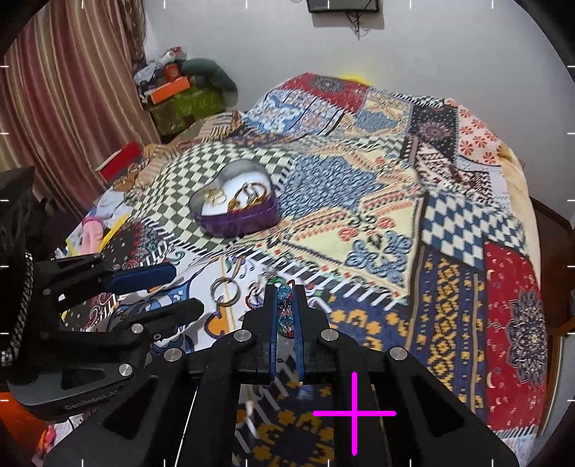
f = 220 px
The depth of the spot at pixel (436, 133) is 0.42m.
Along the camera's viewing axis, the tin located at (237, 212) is 0.21m out.
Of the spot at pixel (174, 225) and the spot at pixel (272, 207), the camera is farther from the spot at pixel (174, 225).
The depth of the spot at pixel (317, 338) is 0.08m.
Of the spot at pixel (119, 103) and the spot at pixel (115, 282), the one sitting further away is the spot at pixel (119, 103).
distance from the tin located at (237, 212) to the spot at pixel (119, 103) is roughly 1.85m
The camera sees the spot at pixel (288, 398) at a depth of 0.10m.
